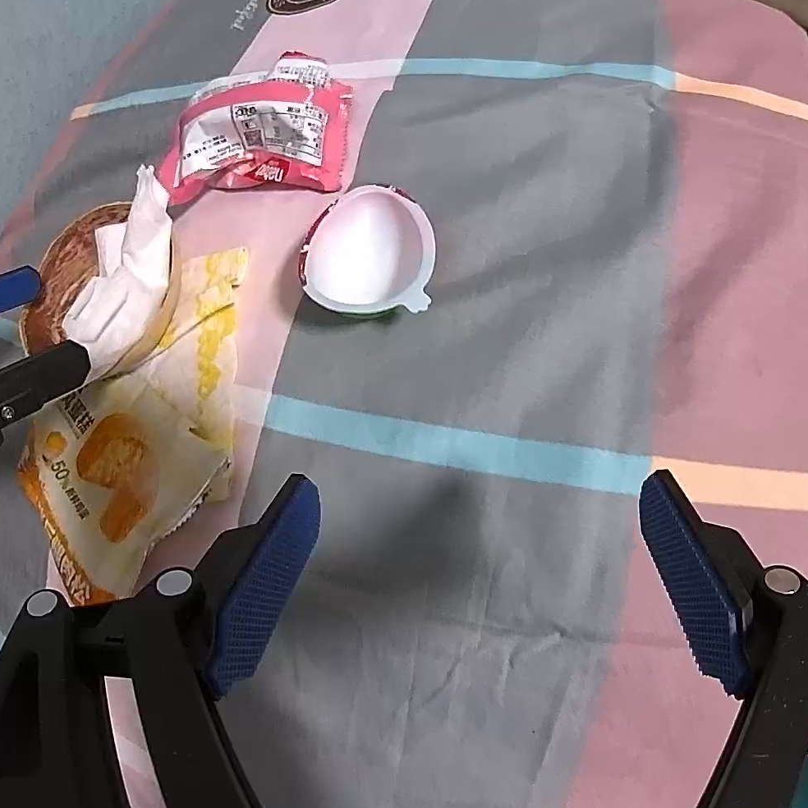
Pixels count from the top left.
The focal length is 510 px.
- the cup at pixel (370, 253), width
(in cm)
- 5.5 cm
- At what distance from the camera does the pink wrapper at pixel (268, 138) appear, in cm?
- 22.6 cm
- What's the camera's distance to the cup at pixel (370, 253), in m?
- 0.205 m
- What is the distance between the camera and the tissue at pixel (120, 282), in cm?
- 17.9 cm
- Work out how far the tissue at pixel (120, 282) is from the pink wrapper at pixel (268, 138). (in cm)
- 10.4 cm
